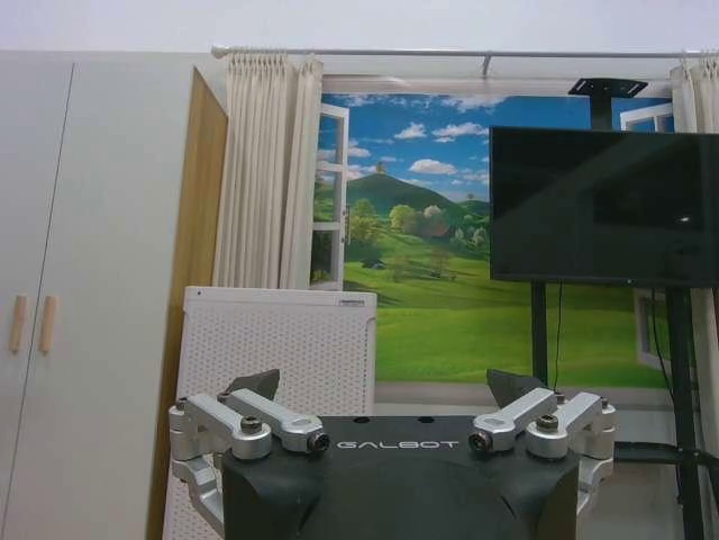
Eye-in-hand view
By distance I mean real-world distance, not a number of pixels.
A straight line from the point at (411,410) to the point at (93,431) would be 1.00 m long.
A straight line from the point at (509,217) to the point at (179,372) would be 1.18 m long.
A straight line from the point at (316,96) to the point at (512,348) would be 1.30 m long.
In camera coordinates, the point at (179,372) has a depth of 1.25 m.
